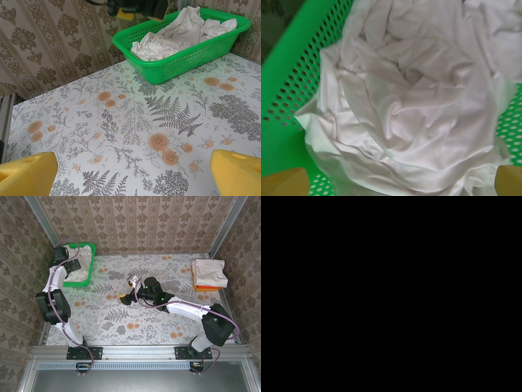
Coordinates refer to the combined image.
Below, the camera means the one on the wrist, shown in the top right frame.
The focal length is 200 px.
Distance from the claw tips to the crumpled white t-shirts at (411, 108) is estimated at 94 mm.
